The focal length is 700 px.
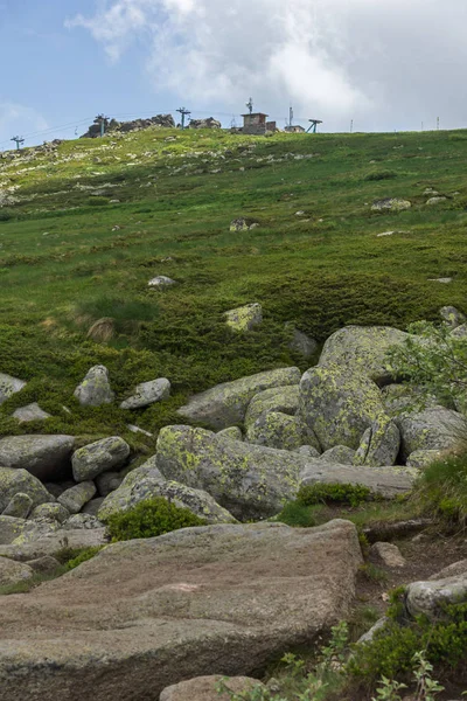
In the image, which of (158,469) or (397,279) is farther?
(397,279)

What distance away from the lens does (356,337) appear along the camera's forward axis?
1108 inches

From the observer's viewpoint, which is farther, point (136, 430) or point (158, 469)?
point (136, 430)

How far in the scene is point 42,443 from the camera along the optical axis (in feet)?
75.3

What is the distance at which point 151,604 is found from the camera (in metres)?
9.08

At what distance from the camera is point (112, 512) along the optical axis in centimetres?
1762

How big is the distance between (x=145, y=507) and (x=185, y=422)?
408 inches

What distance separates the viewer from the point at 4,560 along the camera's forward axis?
531 inches

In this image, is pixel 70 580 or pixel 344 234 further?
pixel 344 234

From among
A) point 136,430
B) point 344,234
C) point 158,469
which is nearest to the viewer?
point 158,469

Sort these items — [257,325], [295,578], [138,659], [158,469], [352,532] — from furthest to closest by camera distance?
[257,325] > [158,469] > [352,532] > [295,578] > [138,659]

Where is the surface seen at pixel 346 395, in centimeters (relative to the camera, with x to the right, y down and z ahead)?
(358, 143, 2223)

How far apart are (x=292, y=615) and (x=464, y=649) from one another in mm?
2195

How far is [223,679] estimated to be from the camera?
6.40m

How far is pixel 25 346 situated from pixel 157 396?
718 centimetres

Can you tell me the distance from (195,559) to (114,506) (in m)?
7.32

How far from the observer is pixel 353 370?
23703 millimetres

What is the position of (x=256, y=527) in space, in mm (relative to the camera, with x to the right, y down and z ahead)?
(410, 3183, 12594)

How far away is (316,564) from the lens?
1000cm

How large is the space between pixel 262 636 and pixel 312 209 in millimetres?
58475

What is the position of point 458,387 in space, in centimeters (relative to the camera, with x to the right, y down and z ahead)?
(396, 65, 1233)

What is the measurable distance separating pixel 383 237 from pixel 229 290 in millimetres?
14678

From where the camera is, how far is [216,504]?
15.9m
